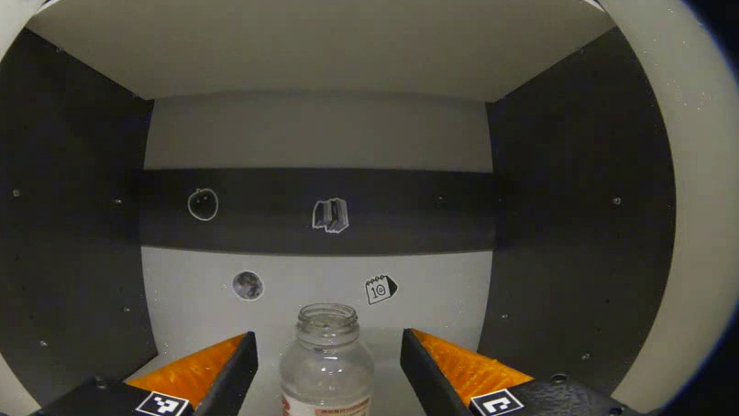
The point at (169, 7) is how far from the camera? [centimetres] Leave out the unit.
13.0

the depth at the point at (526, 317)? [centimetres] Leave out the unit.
28.3

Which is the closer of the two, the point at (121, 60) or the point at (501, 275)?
point at (121, 60)

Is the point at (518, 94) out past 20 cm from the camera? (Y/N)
Y

